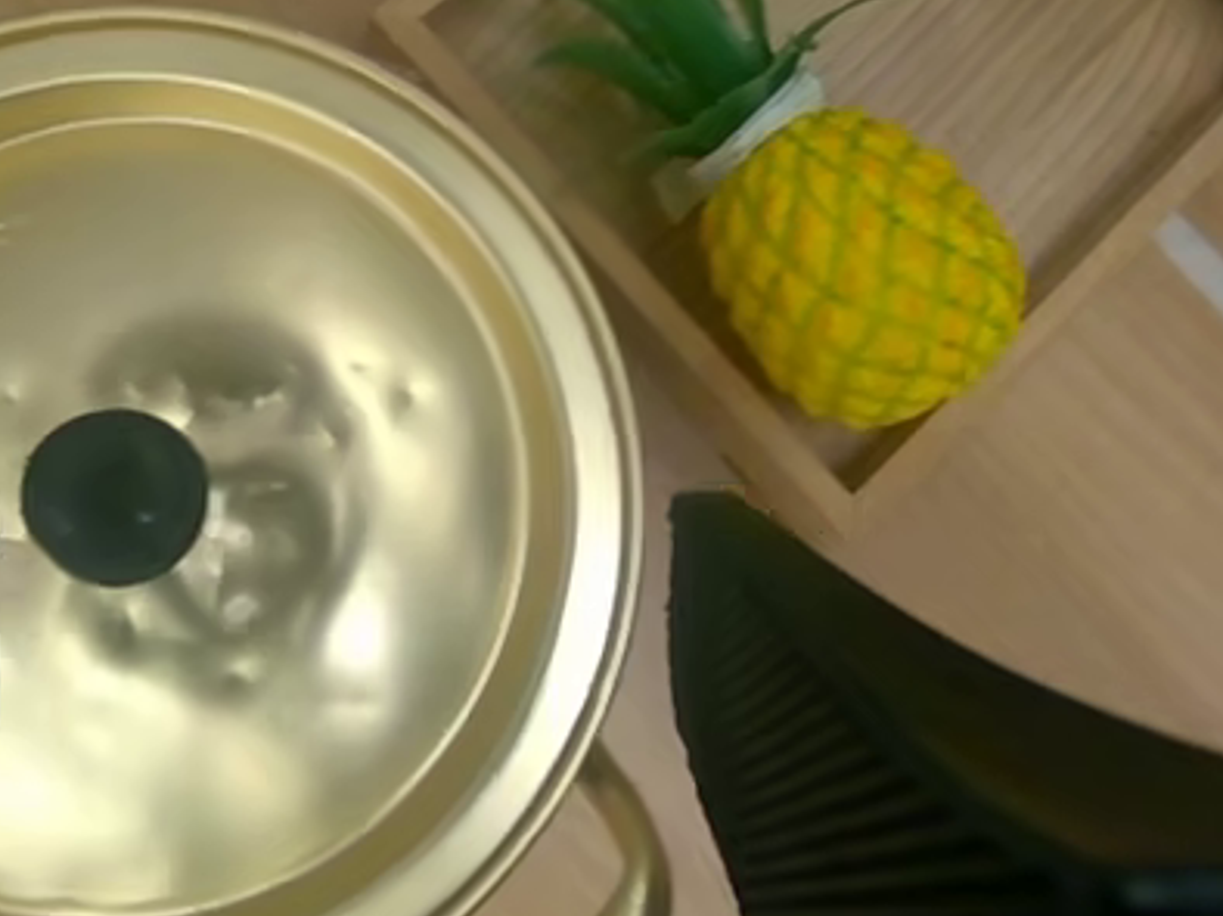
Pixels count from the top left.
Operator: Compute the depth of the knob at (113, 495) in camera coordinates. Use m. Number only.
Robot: 0.172
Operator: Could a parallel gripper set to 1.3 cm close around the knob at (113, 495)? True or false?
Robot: False
